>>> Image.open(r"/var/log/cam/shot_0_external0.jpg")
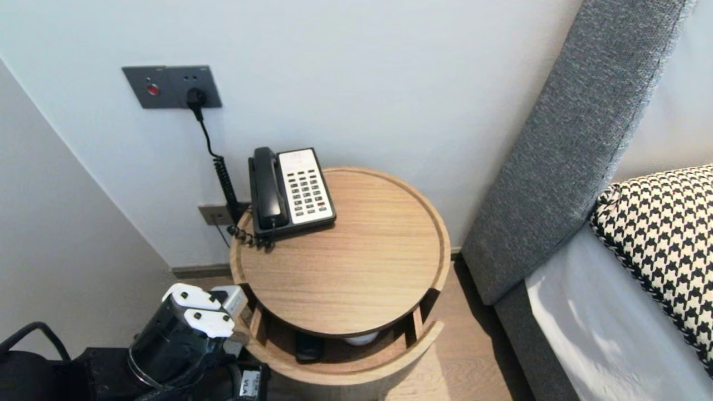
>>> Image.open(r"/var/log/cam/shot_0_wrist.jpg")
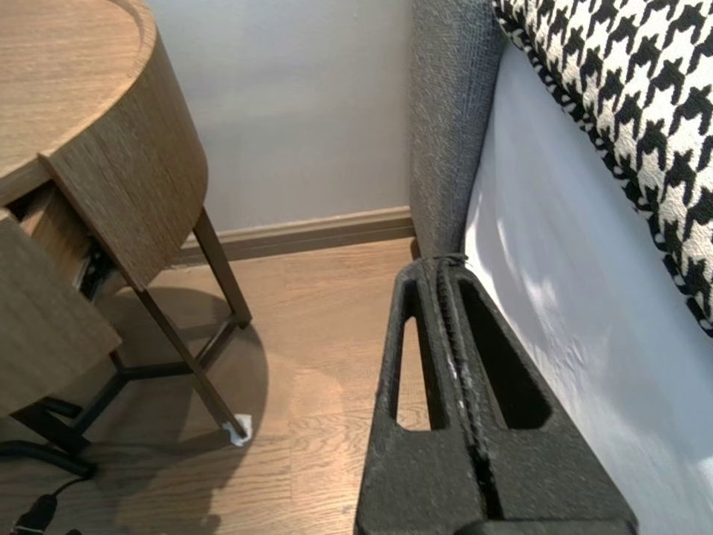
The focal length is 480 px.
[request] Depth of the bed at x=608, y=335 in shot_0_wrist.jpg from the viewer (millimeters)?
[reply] Approximately 342 mm
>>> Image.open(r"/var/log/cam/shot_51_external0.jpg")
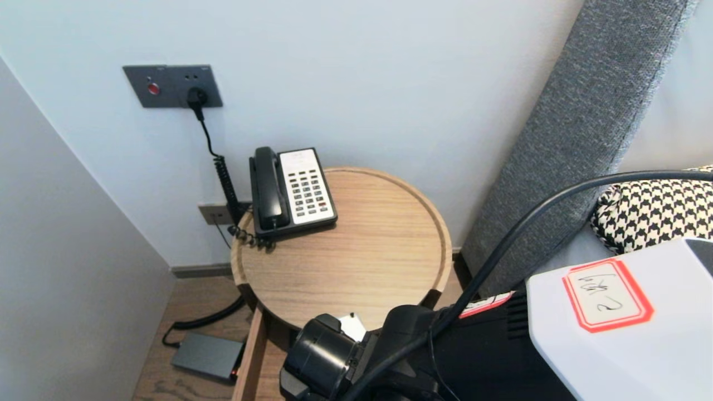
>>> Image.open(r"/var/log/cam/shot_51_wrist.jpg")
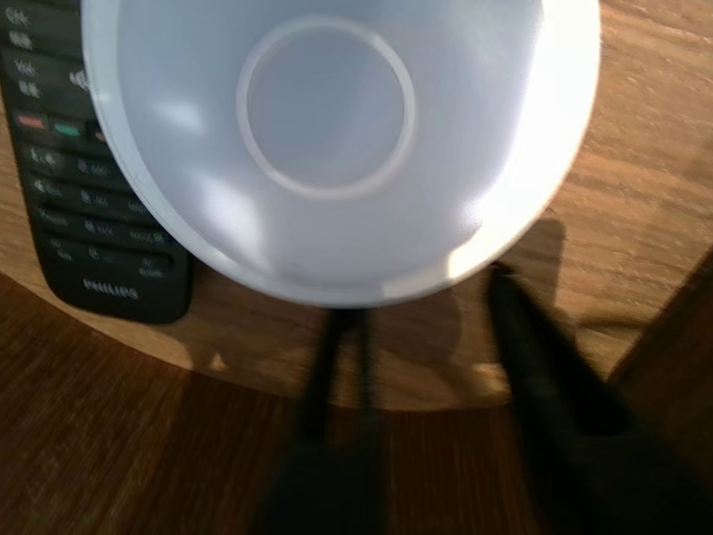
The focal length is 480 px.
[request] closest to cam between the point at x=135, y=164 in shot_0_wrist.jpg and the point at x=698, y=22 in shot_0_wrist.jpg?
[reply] The point at x=698, y=22 in shot_0_wrist.jpg
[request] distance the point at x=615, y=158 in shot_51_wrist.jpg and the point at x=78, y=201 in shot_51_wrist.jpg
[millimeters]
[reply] Approximately 148 mm
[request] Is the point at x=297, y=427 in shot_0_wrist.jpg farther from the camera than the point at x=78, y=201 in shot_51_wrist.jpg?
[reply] Yes
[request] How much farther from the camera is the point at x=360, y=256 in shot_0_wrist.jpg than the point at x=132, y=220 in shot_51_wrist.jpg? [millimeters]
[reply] 919 mm
